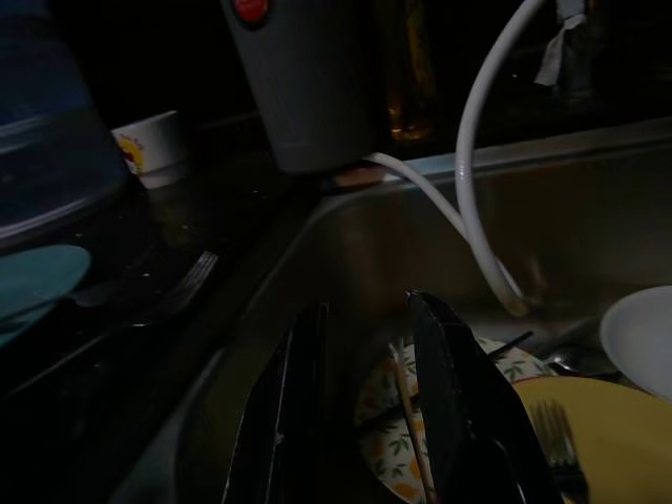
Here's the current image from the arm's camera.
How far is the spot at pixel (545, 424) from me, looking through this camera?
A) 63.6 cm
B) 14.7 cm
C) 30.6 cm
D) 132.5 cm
C
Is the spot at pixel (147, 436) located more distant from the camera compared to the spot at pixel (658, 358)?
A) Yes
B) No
B
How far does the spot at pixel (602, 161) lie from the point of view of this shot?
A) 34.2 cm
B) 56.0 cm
A
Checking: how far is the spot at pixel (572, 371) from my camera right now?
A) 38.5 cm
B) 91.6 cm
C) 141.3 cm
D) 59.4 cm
A
